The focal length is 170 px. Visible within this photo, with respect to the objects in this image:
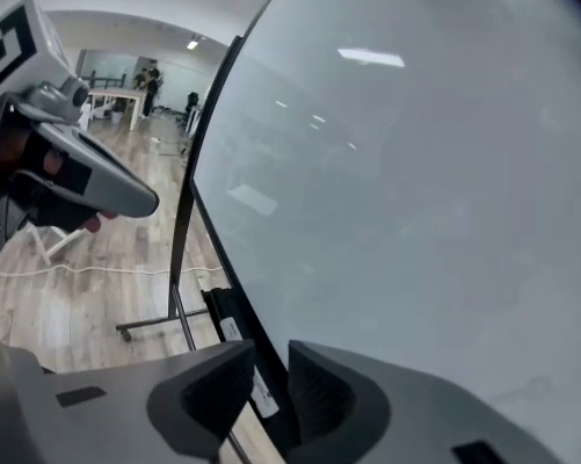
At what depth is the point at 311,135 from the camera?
0.137 m

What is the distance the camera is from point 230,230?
0.750ft

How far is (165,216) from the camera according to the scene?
139.1 centimetres

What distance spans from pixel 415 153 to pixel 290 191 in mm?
96

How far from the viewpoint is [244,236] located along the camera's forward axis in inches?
8.01

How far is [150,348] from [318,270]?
102.3 centimetres

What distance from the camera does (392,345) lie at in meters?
0.087

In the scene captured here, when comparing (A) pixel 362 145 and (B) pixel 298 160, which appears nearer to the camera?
(A) pixel 362 145

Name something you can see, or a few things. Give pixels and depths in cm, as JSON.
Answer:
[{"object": "labelled marker", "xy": [262, 396], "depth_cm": 12.6}]

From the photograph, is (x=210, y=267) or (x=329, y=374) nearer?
(x=329, y=374)

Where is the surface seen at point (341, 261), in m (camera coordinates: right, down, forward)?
(0.035, 0.019, 0.116)

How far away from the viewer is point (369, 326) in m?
0.099

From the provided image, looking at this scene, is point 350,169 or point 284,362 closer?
point 350,169

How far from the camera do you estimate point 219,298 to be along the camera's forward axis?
18.6 centimetres

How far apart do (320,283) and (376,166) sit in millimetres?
88

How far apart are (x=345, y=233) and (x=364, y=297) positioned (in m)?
0.043

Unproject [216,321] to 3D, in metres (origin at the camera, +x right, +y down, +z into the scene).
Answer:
(-0.084, 0.103, 0.173)

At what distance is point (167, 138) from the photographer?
299.9cm
